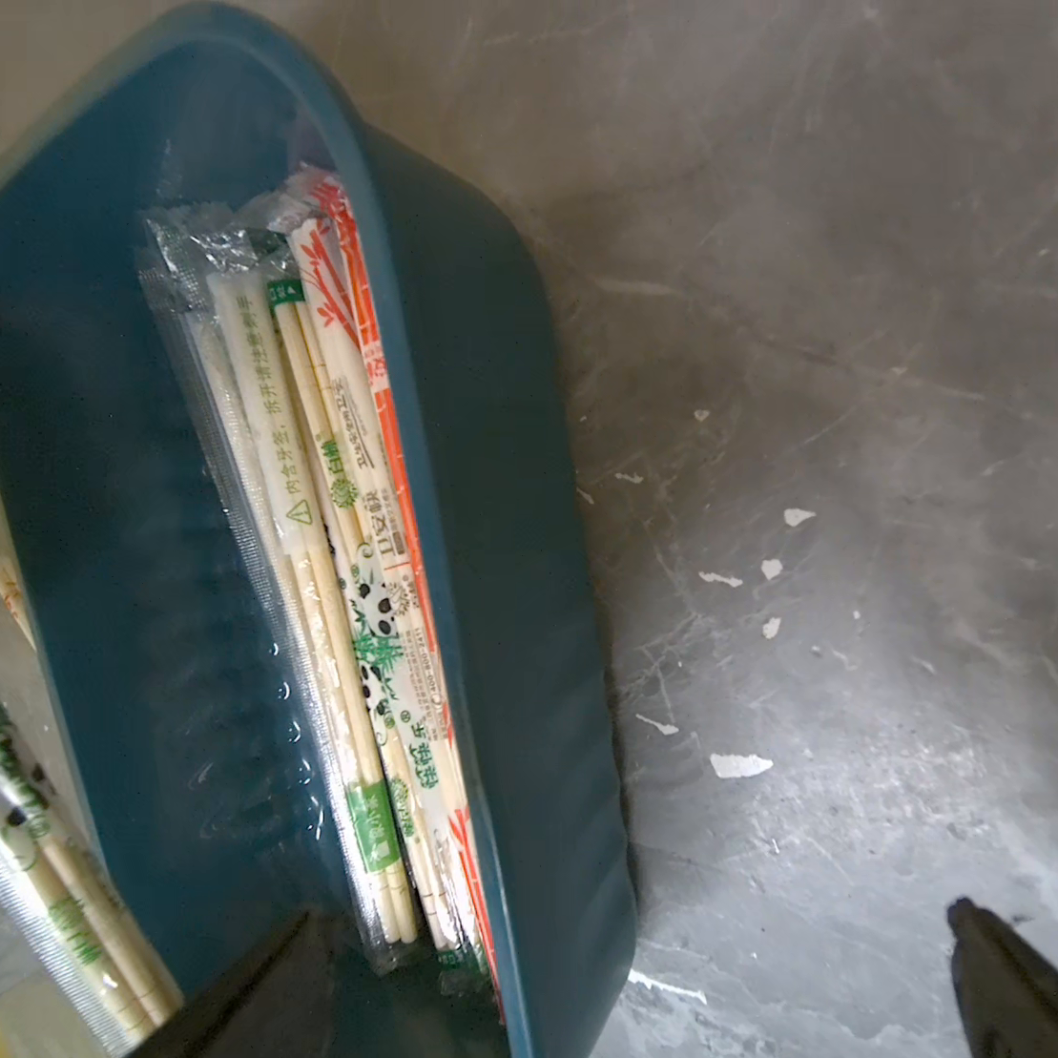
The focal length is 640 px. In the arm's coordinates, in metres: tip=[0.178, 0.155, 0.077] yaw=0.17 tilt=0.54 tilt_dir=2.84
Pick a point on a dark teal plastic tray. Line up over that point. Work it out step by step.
Dark teal plastic tray: at (197, 116)
Going straight down, the gripper lands at: (761, 733)
Gap right in the image: about -0.113 m
Gap up in the image: about 0.128 m
Image right, in the arm's axes = (cos(yaw), sin(yaw)) = (cos(0.17), sin(0.17)) = (0.986, 0.169)
Image up, in the arm's axes = (-sin(yaw), cos(yaw)) = (-0.169, 0.986)
Move = gap right * image right + gap up * image up = -0.113 * (0.986, 0.169) + 0.128 * (-0.169, 0.986) = (-0.133, 0.107) m
New position = tip + move = (0.178, 0.155) + (-0.133, 0.107) = (0.045, 0.262) m
Distance to move = sqrt((-0.133)^2 + 0.107^2) = 0.171 m
Lined up before the move (within 0.02 m)? 0.171 >= 0.02, so no
